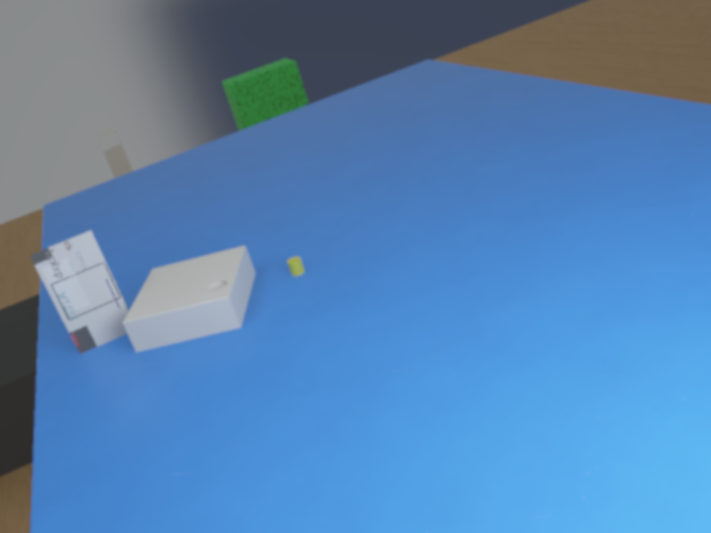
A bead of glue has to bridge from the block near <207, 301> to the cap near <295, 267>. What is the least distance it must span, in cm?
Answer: 4.3
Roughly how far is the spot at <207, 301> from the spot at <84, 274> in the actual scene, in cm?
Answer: 13.2
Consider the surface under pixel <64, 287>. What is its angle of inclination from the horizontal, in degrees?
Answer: 90
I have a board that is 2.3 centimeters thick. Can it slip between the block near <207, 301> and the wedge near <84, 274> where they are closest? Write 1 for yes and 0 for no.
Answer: 0
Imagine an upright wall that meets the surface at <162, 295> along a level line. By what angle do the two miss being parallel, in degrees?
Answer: 90
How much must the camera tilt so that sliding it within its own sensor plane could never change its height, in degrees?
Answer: 65
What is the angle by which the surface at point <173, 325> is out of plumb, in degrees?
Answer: 0
